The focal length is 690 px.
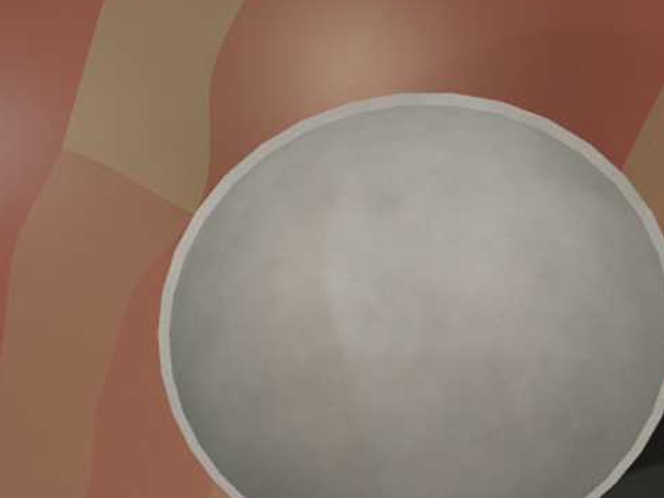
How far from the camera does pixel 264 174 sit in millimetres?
206

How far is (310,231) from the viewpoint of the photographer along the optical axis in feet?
0.791

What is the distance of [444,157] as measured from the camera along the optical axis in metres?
0.224

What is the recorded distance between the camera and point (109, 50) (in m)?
0.228

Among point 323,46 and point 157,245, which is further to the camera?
point 157,245

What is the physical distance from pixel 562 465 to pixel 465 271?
70mm

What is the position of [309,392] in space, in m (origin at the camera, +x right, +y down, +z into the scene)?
(-0.008, 0.051, 0.251)

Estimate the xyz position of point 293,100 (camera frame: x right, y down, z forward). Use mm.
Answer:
(-13, -50, 232)

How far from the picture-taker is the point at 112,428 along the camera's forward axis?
0.275 m

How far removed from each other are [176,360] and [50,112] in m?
0.099

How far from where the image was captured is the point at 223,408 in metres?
0.224

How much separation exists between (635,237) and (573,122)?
0.183 ft

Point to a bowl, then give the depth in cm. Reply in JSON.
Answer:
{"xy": [419, 328], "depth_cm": 25.4}

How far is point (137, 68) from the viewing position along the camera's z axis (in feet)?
0.754

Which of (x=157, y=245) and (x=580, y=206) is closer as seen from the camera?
(x=580, y=206)

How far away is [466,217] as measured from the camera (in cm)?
23.9
